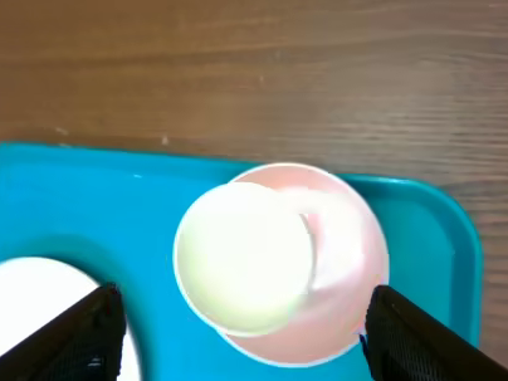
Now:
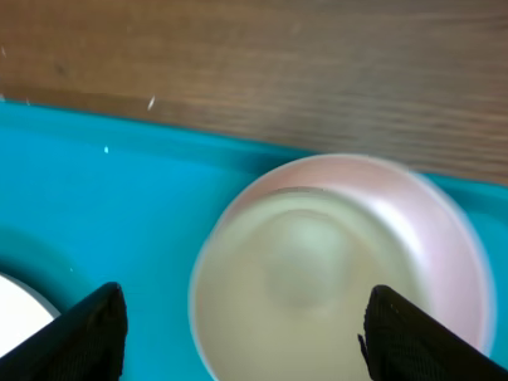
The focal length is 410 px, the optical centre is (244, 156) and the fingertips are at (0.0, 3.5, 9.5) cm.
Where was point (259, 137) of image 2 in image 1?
[241, 158]
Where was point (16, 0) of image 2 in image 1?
[71, 76]
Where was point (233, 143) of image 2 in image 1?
[221, 164]
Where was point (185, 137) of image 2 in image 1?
[187, 162]
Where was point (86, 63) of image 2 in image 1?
[118, 115]
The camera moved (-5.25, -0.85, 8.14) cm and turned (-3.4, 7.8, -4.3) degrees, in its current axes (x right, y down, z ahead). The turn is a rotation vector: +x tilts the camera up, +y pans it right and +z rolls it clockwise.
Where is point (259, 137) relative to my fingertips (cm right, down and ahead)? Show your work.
Match in image 1: (241, 158)
Lens distortion: small
Without the rotation = (241, 158) rotated by (3.4, -7.8, 4.3) degrees = (186, 131)
Disparity in x = 186 - 259 = -73 px
Pixels from centre = 186 - 244 = -58 px
Depth = (focal length * move right - pixels from centre * move ahead) / disparity = (410 * (-5.25) - (-58) * 8.14) / (-73) = (-2152.5 - (-472.12)) / (-73) = -1680.38 / (-73) = 23.0 cm
Right of the camera = (x - centre x) * depth / focal length = (259 - 244) * 23.0 / 410 = 0.8 cm
Down from the camera = (y - centre y) * depth / focal length = (137 - 156) * 23.0 / 410 = -1.1 cm
Offset = (right, down, depth) - fingertips = (0.8, -1.1, 23.0) - (0.0, 3.5, 9.5) = (0.8, -4.6, 13.5) cm
Between the fingers? no
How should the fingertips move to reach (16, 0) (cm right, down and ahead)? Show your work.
Match in image 1: (71, 76)
Lens distortion: small
Without the rotation = (71, 76) rotated by (3.4, -7.8, 4.3) degrees = (6, 28)
Disparity in y = 28 - 0 = 28 px
Pixels from centre = 28 - 156 = -128 px
Depth = (focal length * move down - pixels from centre * move ahead) / disparity = (410 * (-0.85) - (-128) * 8.14) / 28 = (-348.5 - (-1041.92)) / 28 = 693.42 / 28 = 24.8 cm
Right of the camera ≈ -14.0 cm
Down from the camera ≈ -9.5 cm
Offset = (right, down, depth) - fingertips = (-14.0, -9.5, 24.8) - (0.0, 3.5, 9.5) = (-14.0, -13.0, 15.3) cm
Between the fingers? no
